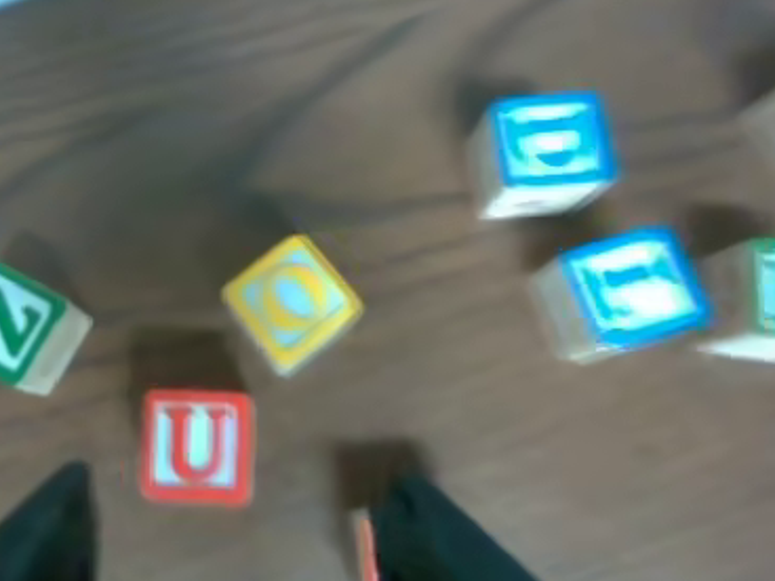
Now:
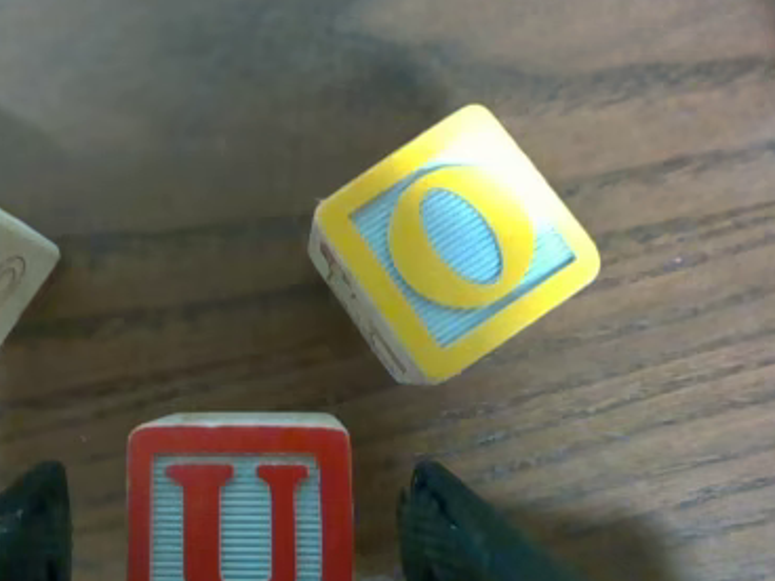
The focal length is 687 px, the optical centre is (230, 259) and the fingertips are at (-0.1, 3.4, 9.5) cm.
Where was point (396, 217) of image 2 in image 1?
[263, 289]
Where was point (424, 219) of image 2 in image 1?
[276, 289]
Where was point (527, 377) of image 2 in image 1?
[339, 368]
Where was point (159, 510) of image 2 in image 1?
[160, 430]
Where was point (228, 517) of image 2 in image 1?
[191, 432]
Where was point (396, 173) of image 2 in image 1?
[261, 269]
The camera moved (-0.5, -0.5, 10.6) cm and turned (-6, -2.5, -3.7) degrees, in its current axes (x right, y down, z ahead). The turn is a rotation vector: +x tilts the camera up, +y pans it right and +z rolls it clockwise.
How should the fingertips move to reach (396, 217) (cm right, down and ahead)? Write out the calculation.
Match in image 1: (263, 289)
Lens distortion: small
Corrected for the turn = (263, 289) rotated by (6, 2.5, 3.7) degrees = (293, 220)
Shift in x = 293 − 396 = -103 px
Pixels from centre = 293 − 230 = 63 px
Depth = (focal length × move right − pixels from centre × move ahead) / shift = (687 × (-0.5) − 63 × 10.6) / (-103) = (-343.5 − 667.8) / (-103) = -1011.3 / (-103) = 9.8 cm
Right of the camera = (x − centre x) × depth / focal length = (396 − 230) × 9.8 / 687 = 2.4 cm
Down from the camera = (y − centre y) × depth / focal length = (217 − 259) × 9.8 / 687 = -0.6 cm
Offset = (right, down, depth) − fingertips = (2.4, -0.6, 9.8) − (-0.1, 3.4, 9.5) = (2.5, -4.0, 0.3) cm
Would the fingertips close on that exact spot? no
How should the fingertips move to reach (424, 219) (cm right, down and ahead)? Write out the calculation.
Match in image 1: (276, 289)
Lens distortion: small
Corrected for the turn = (276, 289) rotated by (6, 2.5, 3.7) degrees = (307, 221)
Shift in x = 307 − 424 = -117 px
Pixels from centre = 307 − 230 = 77 px
Depth = (focal length × move right − pixels from centre × move ahead) / shift = (687 × (-0.5) − 77 × 10.6) / (-117) = (-343.5 − 816.2) / (-117) = -1159.7 / (-117) = 9.9 cm
Right of the camera = (x − centre x) × depth / focal length = (424 − 230) × 9.9 / 687 = 2.8 cm
Down from the camera = (y − centre y) × depth / focal length = (219 − 259) × 9.9 / 687 = -0.6 cm
Offset = (right, down, depth) − fingertips = (2.8, -0.6, 9.9) − (-0.1, 3.4, 9.5) = (2.9, -4.0, 0.4) cm
Would the fingertips close on that exact spot? no
